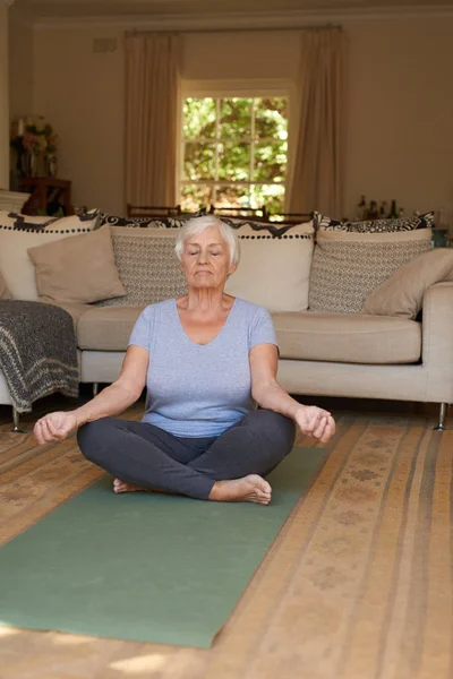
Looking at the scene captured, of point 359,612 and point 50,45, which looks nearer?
point 359,612

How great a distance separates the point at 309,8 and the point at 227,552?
7498 millimetres

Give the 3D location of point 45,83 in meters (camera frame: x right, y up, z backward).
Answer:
(-1.89, 2.69, -9.66)

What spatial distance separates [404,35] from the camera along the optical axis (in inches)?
343

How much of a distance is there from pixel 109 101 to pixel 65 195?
110 cm

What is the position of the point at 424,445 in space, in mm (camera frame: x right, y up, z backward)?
(761, -408, -3547)

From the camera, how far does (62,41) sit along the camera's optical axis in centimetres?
955

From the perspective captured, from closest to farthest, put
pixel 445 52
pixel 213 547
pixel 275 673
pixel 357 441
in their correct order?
pixel 275 673, pixel 213 547, pixel 357 441, pixel 445 52

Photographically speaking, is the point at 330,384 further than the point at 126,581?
Yes

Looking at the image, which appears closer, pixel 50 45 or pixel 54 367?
pixel 54 367

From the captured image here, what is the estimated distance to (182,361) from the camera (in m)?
2.64

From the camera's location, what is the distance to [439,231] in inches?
292

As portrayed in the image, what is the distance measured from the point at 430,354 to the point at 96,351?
4.92 ft

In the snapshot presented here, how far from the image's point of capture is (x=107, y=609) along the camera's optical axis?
5.75 feet

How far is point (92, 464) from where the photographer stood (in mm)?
3055

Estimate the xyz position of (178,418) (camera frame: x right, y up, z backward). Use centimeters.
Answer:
(-14, -23, -269)

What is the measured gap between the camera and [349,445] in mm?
3490

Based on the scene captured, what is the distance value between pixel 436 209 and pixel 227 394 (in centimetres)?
658

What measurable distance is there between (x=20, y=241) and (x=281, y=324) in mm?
1543

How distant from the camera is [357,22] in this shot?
8.77 m

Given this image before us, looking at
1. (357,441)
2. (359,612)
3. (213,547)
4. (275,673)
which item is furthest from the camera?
(357,441)

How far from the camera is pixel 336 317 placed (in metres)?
4.11

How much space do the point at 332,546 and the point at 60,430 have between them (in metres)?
0.73
